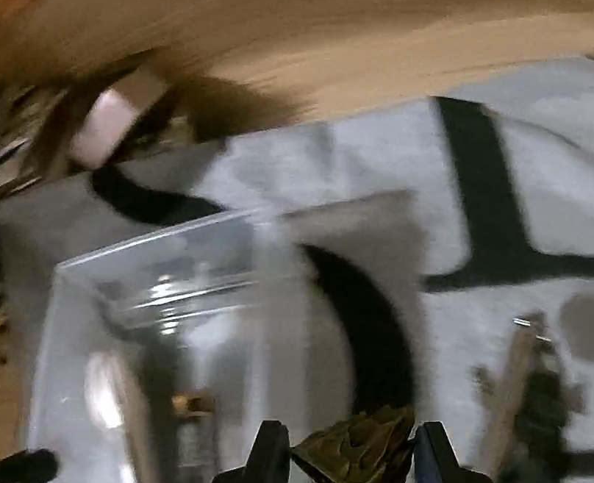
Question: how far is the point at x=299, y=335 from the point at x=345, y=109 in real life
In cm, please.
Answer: 22.5

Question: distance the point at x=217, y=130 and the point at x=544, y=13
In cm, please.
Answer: 30.8

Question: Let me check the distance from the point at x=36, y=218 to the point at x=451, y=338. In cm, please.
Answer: 32.2

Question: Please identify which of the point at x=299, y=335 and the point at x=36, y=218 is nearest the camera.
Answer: point at x=299, y=335

